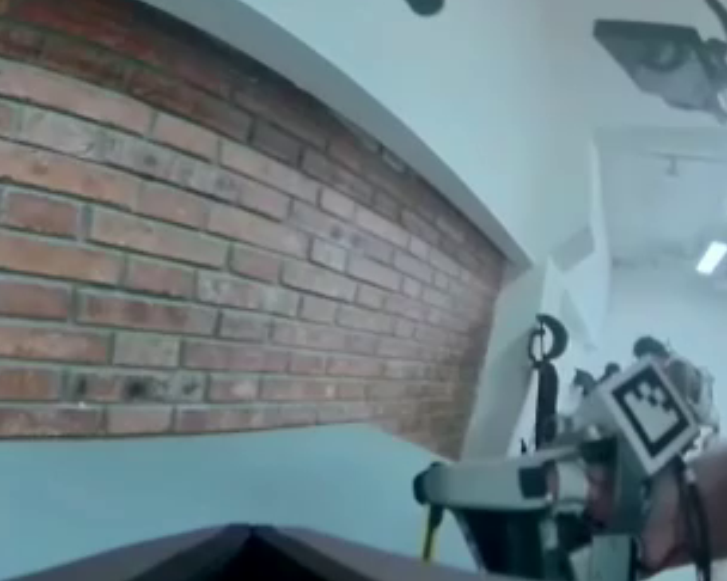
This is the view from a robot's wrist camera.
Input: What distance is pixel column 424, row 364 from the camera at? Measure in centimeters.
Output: 117.6 cm
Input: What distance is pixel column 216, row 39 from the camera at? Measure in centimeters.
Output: 52.7 cm
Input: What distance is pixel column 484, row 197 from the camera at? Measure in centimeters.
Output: 106.1 cm
